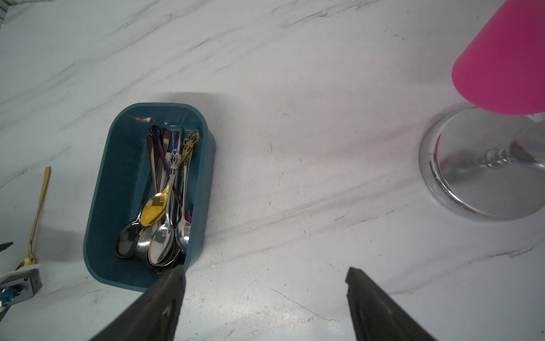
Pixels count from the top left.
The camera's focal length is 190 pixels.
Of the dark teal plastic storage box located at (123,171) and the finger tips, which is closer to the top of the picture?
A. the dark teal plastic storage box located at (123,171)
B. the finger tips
A
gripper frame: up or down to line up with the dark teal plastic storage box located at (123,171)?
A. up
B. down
B
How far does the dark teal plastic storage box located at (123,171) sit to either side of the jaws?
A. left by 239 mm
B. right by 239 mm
A
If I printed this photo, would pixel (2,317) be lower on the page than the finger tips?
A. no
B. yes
B
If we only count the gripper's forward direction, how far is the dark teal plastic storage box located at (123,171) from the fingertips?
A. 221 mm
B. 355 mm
A
